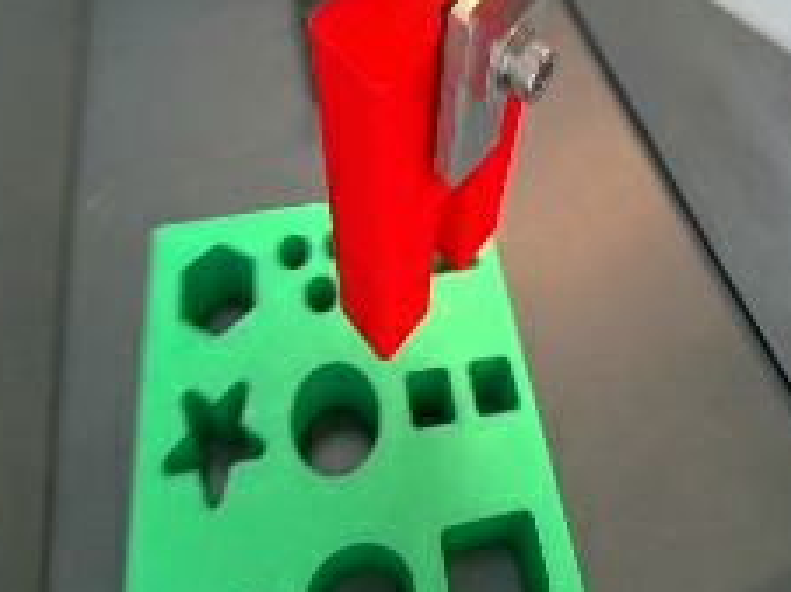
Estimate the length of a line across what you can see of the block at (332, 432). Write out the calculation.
Actual size ≈ 23.0 cm
Opposite edges: (138, 432), (540, 432)
Apparent size = 540 - 138 = 402 px
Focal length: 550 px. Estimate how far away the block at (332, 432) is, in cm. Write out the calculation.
Distance from the camera = focal length * actual size / apparent size = 550 * 23.0 / 402 = 31.5 cm
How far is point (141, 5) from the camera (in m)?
0.563
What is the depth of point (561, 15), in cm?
57.6
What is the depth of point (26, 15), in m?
0.482
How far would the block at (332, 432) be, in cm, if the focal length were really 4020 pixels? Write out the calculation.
Distance from the camera = focal length * actual size / apparent size = 4020 * 23.0 / 402 = 230.0 cm
